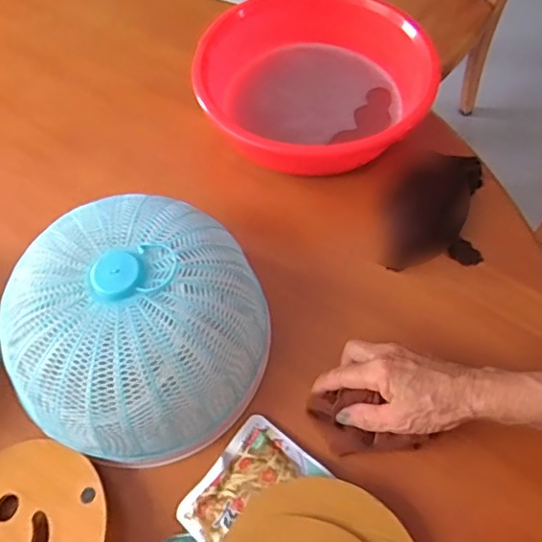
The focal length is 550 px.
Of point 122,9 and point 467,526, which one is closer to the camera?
point 467,526

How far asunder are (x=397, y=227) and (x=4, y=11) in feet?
2.211

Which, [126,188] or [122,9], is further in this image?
[122,9]

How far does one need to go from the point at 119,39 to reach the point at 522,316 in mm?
630

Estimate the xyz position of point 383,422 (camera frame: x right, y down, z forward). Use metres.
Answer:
(0.090, 0.120, 0.469)

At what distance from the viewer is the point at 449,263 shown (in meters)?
0.599

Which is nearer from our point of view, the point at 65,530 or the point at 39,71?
the point at 65,530

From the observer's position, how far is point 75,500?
0.469m

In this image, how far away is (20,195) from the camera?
25.17 inches

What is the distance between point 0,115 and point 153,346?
17.98 inches

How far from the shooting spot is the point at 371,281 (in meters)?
0.591

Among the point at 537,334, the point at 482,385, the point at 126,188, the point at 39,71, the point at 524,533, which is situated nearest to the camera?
the point at 482,385

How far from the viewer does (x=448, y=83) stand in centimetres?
151.6

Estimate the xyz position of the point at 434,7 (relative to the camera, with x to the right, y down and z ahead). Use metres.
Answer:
(0.392, -0.636, 1.284)

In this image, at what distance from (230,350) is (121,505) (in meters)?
0.172

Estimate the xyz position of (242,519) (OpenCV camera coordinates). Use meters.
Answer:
(-0.023, 0.192, 0.456)

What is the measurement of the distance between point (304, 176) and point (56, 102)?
0.356 m

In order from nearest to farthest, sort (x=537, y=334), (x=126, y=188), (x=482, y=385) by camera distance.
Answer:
(x=482, y=385) < (x=537, y=334) < (x=126, y=188)

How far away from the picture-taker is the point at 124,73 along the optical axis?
0.732 metres

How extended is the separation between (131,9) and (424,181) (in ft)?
1.693

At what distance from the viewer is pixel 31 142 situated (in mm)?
680

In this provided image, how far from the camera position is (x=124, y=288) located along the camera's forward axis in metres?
0.445

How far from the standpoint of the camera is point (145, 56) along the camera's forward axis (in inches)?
29.40
